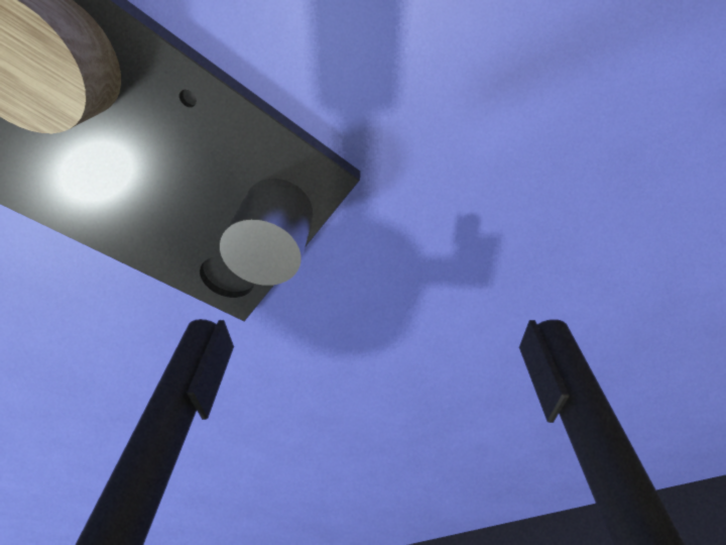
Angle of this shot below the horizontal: 51°
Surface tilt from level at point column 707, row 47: 0°
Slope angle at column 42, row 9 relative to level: 90°
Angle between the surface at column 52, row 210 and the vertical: 90°
